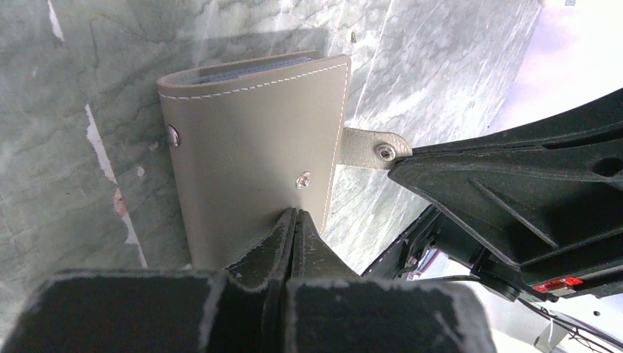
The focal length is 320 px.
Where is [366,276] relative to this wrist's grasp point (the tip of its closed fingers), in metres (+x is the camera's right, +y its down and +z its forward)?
(0.064, 0.083, 0.178)

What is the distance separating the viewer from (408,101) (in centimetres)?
23.4

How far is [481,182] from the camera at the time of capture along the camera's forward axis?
5.62 inches

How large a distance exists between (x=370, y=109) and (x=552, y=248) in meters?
0.12

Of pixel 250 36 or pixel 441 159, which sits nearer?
pixel 250 36

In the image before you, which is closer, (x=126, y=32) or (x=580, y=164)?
(x=126, y=32)

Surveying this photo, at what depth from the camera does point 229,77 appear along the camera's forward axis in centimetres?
10.5

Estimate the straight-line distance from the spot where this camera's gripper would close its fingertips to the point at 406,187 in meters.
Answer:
0.06

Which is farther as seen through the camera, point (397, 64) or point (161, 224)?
point (397, 64)

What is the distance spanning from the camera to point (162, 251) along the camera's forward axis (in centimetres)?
12.1

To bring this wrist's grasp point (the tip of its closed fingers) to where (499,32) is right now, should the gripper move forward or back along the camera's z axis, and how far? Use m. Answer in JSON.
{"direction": "forward", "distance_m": 0.190}

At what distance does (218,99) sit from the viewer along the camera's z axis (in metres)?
0.10

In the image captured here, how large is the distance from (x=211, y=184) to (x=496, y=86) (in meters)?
0.45

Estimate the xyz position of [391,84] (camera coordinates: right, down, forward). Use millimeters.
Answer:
(52, -60, 204)

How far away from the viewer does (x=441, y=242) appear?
43.6 centimetres

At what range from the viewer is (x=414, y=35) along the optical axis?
0.656ft

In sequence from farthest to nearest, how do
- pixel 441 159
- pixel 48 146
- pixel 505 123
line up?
pixel 505 123
pixel 441 159
pixel 48 146

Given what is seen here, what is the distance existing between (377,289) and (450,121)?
340mm

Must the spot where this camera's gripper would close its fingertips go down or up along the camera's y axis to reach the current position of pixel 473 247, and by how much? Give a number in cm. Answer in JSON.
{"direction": "down", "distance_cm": 7.2}

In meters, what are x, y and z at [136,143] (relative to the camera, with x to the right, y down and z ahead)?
(-0.054, -0.011, 0.097)

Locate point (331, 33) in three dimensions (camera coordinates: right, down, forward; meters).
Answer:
(0.009, -0.065, 0.142)

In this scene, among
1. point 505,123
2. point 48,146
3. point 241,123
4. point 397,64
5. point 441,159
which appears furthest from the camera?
point 505,123

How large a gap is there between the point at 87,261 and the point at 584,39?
67.2cm

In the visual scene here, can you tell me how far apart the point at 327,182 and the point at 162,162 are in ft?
0.27

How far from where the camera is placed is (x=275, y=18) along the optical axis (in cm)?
11.6

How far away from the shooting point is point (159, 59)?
0.303ft

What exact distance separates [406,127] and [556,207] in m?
0.13
